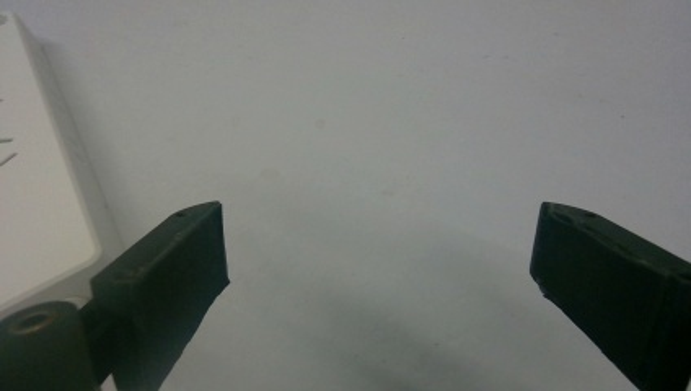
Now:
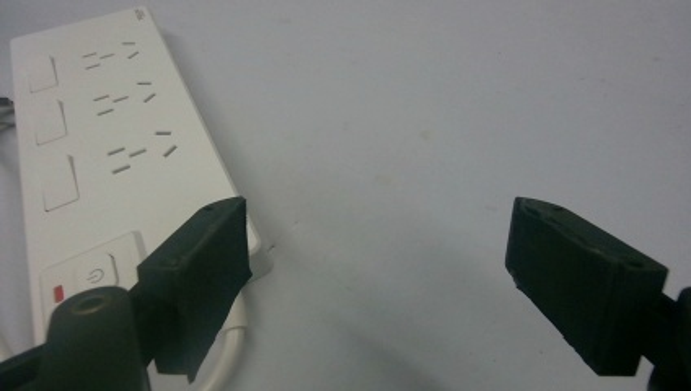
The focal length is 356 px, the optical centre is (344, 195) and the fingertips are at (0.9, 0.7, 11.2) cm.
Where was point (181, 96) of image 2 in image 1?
[34, 101]
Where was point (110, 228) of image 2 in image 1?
out of view
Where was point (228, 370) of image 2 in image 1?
out of view
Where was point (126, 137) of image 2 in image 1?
out of view
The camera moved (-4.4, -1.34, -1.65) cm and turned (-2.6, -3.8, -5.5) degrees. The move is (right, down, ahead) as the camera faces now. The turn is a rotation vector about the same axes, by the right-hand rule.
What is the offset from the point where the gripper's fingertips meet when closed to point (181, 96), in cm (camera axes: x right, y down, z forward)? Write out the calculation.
Same point in image 1: (34, 101)
Lens distortion: small
Corrected for the turn = (34, 101) rotated by (2.6, 3.8, 5.5) degrees = (80, 62)
Shift in x = 80 - 181 = -101 px
Pixels from centre = 80 - 344 = -264 px
Depth = (focal length × move right - pixels from centre × move ahead) / shift = (356 × (-4.4) - (-264) × (-1.65)) / (-101) = (-1566.4 - 435.6) / (-101) = -2002 / (-101) = 19.8 cm
Right of the camera = (x - centre x) × depth / focal length = (181 - 344) × 19.8 / 356 = -9.1 cm
Down from the camera = (y - centre y) × depth / focal length = (96 - 195) × 19.8 / 356 = -5.5 cm
From the fingertips = (right, down, depth) - fingertips = (-9.1, -5.5, 19.8) - (0.9, 0.7, 11.2) = (-10.0, -6.2, 8.6) cm
Is that point where the fingertips would close? no
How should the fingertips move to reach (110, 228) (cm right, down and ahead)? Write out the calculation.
Same point in image 1: out of view, so can't triangulate
Depth by eye ≈ 15.0 cm
Right of the camera = (x - centre x) × depth / focal length = (110 - 344) × 15.0 / 356 = -9.9 cm
Down from the camera = (y - centre y) × depth / focal length = (228 - 195) × 15.0 / 356 = 1.4 cm
From the fingertips = (right, down, depth) - fingertips = (-9.9, 1.4, 15.0) - (0.9, 0.7, 11.2) = (-10.8, 0.7, 3.8) cm
Is that point where the fingertips would close? no
